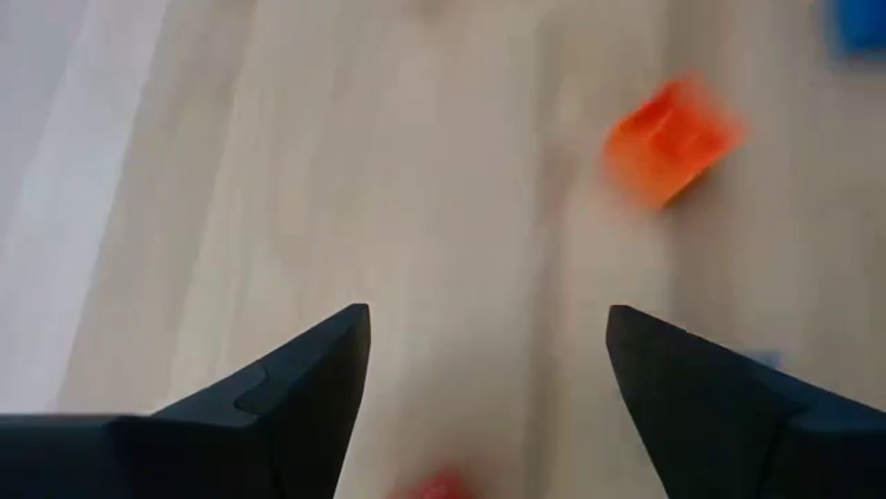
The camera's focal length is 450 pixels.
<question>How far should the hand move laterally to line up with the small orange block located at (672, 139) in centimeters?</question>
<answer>6.8 cm right</answer>
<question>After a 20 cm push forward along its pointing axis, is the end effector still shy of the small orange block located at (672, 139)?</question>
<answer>No</answer>
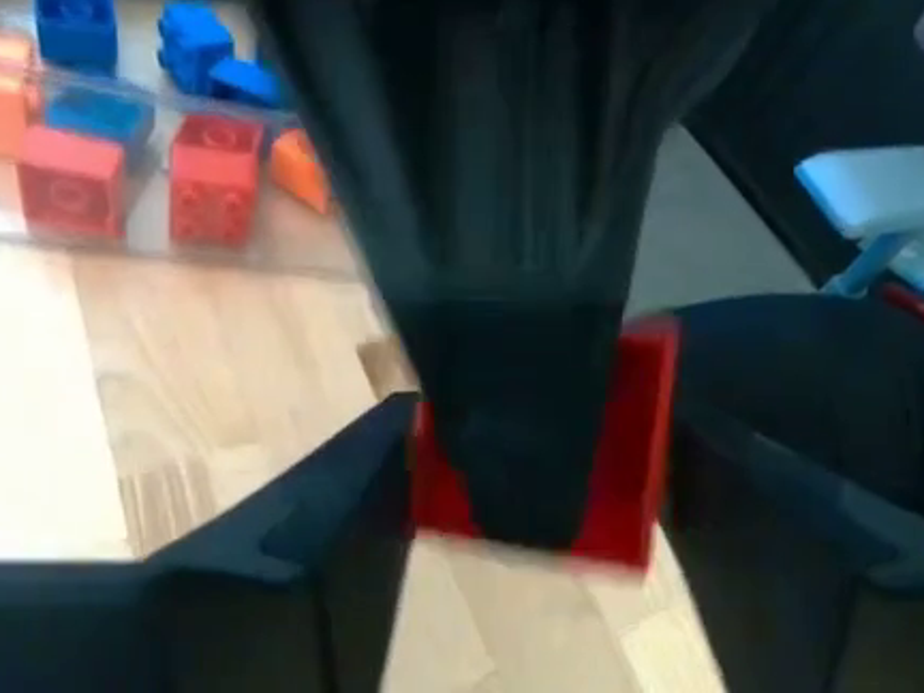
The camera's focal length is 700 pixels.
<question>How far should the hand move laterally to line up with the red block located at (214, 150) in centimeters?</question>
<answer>11.7 cm left</answer>
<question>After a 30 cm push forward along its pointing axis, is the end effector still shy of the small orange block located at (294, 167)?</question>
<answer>No</answer>
